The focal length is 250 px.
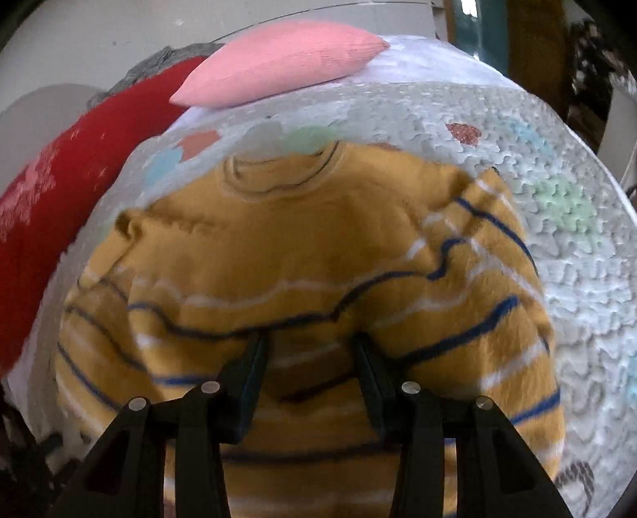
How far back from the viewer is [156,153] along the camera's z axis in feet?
1.336

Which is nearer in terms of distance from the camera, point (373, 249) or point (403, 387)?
point (403, 387)

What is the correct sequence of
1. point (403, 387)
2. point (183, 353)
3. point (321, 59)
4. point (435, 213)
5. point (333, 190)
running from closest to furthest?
point (403, 387)
point (183, 353)
point (435, 213)
point (333, 190)
point (321, 59)

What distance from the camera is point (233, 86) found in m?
0.382

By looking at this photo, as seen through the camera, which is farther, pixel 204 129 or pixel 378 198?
pixel 204 129

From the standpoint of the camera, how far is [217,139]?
0.355m

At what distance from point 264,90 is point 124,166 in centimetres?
35.4

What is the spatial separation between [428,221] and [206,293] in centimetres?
14.2

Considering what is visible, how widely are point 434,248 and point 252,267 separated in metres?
0.104

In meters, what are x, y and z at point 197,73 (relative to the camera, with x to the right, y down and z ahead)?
(-0.238, -0.378, 0.365)

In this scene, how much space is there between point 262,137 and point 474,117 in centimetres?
28.9

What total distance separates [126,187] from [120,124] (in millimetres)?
211

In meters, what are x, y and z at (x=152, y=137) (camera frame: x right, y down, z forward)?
(-0.401, -0.306, 0.472)

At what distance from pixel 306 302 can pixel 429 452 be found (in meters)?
0.087

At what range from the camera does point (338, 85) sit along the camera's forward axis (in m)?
0.383

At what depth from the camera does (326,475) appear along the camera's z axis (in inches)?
2.83

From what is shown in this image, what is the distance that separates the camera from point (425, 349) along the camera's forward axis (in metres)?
0.096

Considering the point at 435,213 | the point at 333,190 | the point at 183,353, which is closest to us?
the point at 183,353

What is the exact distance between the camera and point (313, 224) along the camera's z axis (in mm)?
158

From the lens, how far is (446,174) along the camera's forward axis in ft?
0.569

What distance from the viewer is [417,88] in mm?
327

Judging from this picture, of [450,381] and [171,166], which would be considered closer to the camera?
[450,381]

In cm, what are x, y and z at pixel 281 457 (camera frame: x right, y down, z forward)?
(-1.4, 8.0, 7.9)
